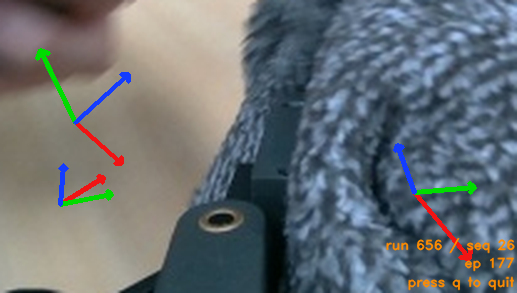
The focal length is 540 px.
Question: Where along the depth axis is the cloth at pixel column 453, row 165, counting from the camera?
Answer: around 6.3 centimetres

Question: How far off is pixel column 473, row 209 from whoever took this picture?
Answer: around 6.1 centimetres

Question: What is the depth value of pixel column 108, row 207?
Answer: around 22.9 centimetres

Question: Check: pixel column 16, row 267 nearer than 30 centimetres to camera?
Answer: yep

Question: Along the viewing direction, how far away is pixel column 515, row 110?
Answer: around 6.2 centimetres

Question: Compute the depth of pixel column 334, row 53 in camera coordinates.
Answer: around 7.2 centimetres

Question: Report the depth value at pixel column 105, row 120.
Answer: around 26.8 centimetres

